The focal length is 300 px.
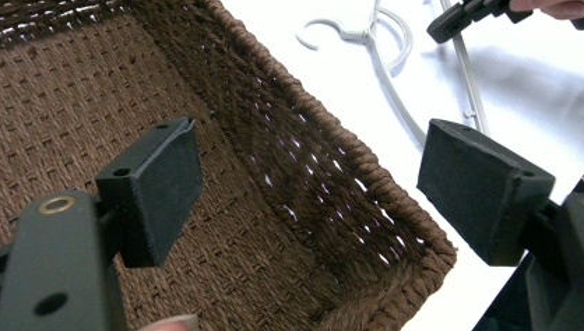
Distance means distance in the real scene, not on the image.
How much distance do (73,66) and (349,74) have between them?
0.269 metres

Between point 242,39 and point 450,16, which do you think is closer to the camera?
point 242,39

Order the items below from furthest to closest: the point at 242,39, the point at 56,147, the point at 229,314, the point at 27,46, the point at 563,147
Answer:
the point at 563,147 > the point at 27,46 > the point at 56,147 > the point at 229,314 > the point at 242,39

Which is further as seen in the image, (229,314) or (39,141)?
(39,141)

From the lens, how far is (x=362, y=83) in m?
0.323

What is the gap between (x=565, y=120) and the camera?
1.091ft

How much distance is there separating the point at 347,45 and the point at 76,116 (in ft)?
0.926

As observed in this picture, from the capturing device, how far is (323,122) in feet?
0.441

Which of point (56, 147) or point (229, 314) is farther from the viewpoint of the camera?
point (56, 147)

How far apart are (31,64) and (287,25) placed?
10.07 inches

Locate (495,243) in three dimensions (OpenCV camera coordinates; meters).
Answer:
(0.052, 0.020, 0.077)

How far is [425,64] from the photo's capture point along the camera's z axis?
13.82 inches

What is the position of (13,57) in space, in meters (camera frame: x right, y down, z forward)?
(-0.253, -0.098, 0.274)

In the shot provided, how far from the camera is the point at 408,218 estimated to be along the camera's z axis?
4.53 inches

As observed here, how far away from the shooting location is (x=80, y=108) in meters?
0.257

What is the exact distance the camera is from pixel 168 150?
0.084m

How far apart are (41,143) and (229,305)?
193 mm

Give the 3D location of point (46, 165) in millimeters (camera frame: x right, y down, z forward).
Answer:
(-184, 0, 227)

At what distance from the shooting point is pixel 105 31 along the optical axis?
30.6 cm

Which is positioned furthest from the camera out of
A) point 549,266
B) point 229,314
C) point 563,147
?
point 563,147

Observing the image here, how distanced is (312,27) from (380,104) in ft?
0.438

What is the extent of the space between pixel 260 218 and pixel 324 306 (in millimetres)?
75

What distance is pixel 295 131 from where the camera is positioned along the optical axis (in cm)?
16.0
